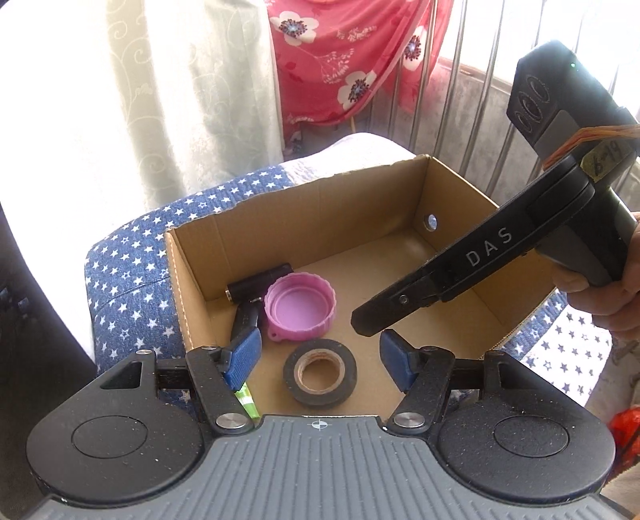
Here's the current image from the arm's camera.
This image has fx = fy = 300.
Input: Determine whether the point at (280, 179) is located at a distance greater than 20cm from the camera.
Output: Yes
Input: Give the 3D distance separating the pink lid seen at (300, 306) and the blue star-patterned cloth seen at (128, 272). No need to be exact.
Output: About 25cm
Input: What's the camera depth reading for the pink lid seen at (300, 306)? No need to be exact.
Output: About 31cm
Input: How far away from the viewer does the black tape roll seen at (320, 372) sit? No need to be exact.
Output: About 27cm
